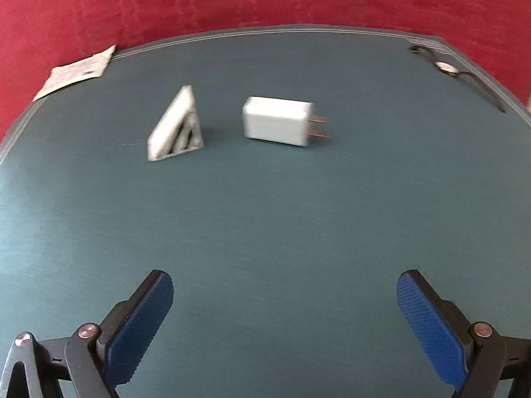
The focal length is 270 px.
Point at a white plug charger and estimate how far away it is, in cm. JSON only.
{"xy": [278, 121], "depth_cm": 18.2}
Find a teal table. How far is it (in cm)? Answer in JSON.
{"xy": [285, 228], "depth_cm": 15.6}
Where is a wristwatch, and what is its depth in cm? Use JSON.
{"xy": [445, 67], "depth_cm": 31.5}
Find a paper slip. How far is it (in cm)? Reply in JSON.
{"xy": [75, 76], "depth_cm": 30.5}
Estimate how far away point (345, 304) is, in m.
0.126
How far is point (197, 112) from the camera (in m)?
0.231
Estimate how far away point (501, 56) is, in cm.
47.2
